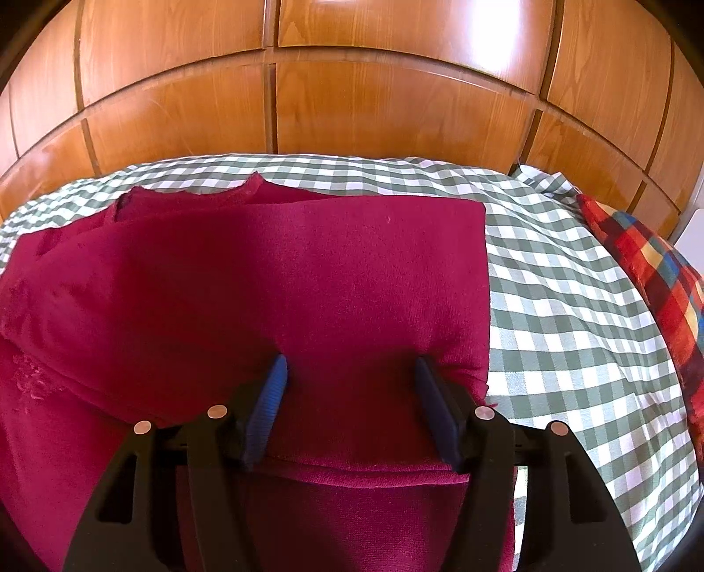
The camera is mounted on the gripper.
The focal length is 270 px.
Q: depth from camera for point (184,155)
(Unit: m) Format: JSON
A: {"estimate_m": 0.333}
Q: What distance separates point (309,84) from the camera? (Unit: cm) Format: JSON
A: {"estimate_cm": 27.5}
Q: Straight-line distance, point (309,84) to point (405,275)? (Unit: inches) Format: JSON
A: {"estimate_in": 12.3}
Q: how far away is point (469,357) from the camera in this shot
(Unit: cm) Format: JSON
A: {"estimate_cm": 11.8}
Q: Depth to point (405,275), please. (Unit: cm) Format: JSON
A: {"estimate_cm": 13.0}
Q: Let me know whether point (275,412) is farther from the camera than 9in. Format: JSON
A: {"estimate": false}
